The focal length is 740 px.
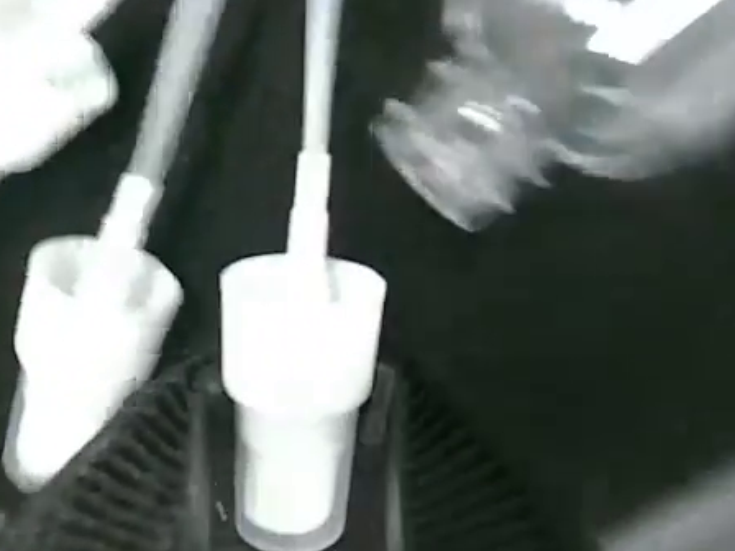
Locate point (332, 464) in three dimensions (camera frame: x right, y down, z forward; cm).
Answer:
(-0.5, 2.8, 11.1)

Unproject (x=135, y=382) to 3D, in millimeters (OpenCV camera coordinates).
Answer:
(-35, 16, 111)

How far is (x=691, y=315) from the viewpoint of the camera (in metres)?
0.123

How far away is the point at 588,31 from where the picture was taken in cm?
8.1

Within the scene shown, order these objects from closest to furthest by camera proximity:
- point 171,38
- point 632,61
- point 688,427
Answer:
1. point 632,61
2. point 171,38
3. point 688,427

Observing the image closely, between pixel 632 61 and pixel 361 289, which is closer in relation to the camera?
pixel 632 61

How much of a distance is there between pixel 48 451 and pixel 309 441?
40 mm

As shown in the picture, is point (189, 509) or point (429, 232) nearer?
point (189, 509)

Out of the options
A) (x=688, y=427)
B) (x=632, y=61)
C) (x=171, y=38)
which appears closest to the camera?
(x=632, y=61)

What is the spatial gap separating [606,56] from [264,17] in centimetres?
4.8

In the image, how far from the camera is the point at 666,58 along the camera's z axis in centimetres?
8.2

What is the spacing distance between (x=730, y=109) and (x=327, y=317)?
55 mm

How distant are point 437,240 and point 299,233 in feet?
0.075

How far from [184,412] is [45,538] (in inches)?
1.02

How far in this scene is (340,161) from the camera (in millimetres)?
113

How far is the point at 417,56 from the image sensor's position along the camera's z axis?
0.351ft

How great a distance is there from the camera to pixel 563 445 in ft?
0.432

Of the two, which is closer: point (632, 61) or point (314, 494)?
point (632, 61)

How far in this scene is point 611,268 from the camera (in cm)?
12.0

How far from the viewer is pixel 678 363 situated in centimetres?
12.6

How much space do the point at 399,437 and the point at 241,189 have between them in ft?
0.145

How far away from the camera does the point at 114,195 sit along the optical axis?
11.5cm

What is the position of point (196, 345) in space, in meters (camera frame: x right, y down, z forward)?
(-0.029, 0.012, 0.124)
